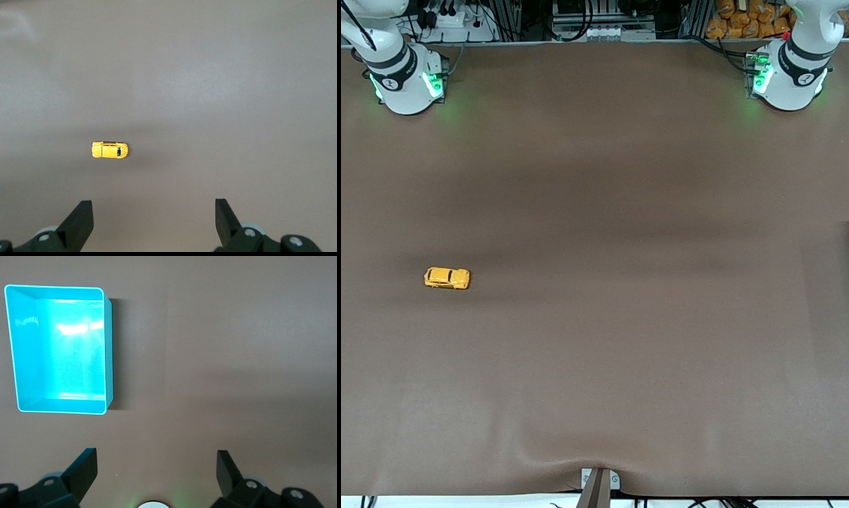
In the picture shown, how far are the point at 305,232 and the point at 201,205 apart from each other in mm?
336

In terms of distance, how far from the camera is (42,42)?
59.3 cm

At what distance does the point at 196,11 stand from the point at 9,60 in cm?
55.4

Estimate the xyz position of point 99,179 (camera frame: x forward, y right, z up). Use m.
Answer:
(0.635, -0.211, -0.164)

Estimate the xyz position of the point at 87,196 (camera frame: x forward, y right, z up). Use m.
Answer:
(0.641, -0.250, -0.220)

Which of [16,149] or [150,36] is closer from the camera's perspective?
[150,36]

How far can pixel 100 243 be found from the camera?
657 mm

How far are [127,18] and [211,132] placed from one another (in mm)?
401

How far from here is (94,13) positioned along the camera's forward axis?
0.582 metres

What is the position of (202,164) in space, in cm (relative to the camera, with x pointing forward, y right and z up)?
(62.4, 10.3, -11.4)

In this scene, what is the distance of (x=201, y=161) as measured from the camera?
623 mm

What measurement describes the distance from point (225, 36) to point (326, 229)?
2.170 ft

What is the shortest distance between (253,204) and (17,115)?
763 millimetres

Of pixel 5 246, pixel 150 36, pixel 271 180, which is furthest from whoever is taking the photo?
pixel 271 180

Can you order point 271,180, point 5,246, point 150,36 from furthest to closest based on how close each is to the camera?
point 271,180
point 150,36
point 5,246

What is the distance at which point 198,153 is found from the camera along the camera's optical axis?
621 mm

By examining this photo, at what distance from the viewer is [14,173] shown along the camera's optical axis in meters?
0.635

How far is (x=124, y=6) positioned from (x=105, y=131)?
35.8cm

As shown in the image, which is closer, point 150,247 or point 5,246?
point 5,246

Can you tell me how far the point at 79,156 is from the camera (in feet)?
2.060

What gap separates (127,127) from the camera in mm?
616

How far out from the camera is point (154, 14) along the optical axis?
580 millimetres
